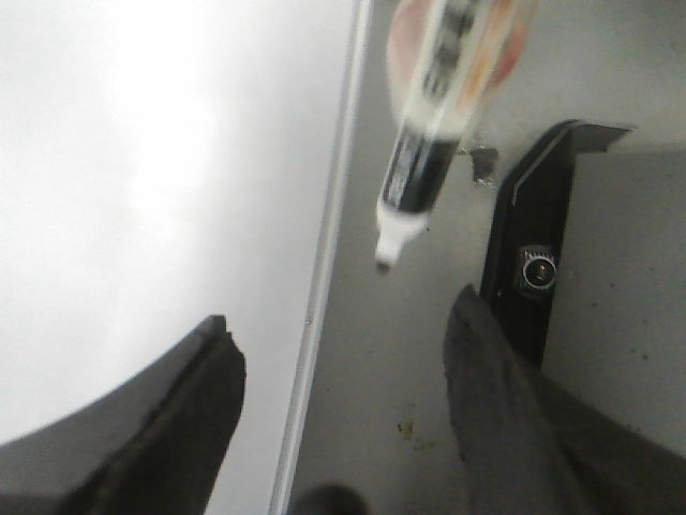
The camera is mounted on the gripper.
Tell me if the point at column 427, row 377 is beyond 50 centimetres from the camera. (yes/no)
Yes
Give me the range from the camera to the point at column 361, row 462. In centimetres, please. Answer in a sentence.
The estimated depth of the point at column 361, row 462 from the camera is 106.3 centimetres.
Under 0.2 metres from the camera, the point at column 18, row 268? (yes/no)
No
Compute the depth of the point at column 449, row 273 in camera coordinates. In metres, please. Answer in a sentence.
From the lens, the point at column 449, row 273 is about 1.060 metres away.
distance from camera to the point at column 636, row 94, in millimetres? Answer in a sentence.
The range from the camera to the point at column 636, row 94 is 1019 millimetres.
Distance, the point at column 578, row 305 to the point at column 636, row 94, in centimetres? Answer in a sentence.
The real-world distance between the point at column 578, row 305 and the point at column 636, row 94 is approximately 51.5 centimetres.
